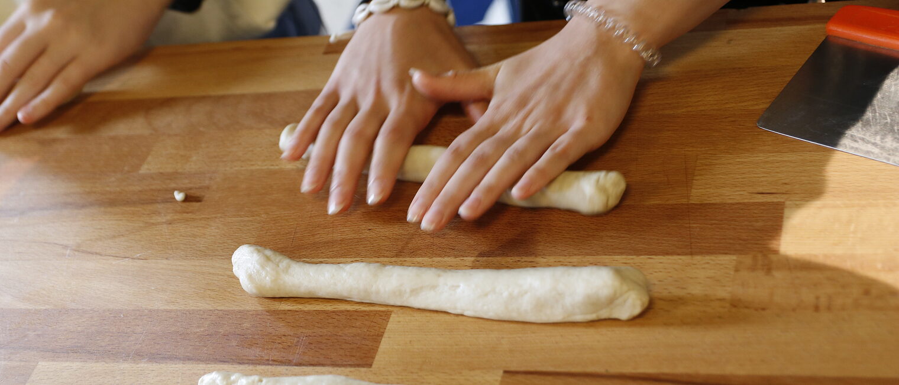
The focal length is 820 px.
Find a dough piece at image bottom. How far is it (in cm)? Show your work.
Location: (454, 288)
Edge pixels: (235, 274), (648, 298)
Size in the image = sqrt((648 - 235)**2 + (298 - 274)**2) = 414 px
True size ~ 25.0 cm
Depth = focal length * true size / size in the image = 820 * 25.0 / 414 = 49.5 cm
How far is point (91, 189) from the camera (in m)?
0.656
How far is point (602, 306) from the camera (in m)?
0.476
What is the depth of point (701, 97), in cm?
60.3
